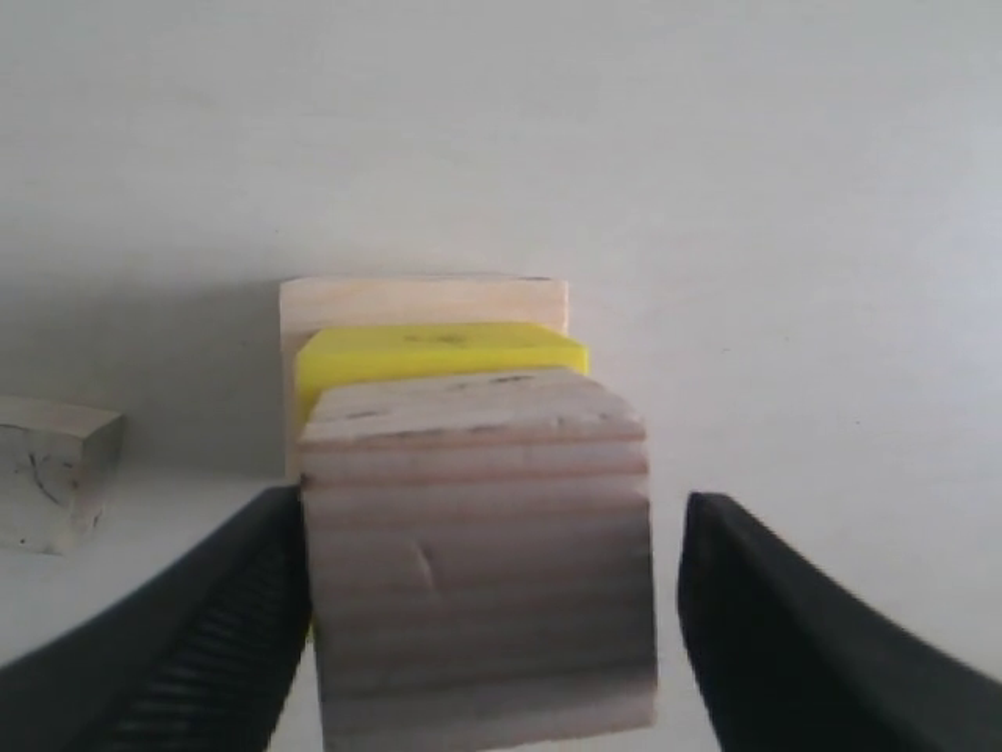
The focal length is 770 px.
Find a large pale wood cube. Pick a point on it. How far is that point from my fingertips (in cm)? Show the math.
Where the fingertips would meet: pixel (508, 546), depth ≈ 12.0 cm
Large pale wood cube: pixel (478, 508), depth ≈ 10.8 cm
Forward = object depth - fingertip depth = 10.8 - 12.0 = -1.2 cm
Right of the fingertips ≈ -0.4 cm
Down from the fingertips ≈ -0.8 cm
Distance = √(forward² + right² + down²) = √((-1.2)² + (-0.4)² + (-0.8)²) = 1.5 cm
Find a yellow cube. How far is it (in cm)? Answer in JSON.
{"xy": [338, 356], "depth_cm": 15.3}
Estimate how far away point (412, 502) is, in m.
0.107
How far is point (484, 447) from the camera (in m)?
0.107
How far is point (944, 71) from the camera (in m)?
0.312
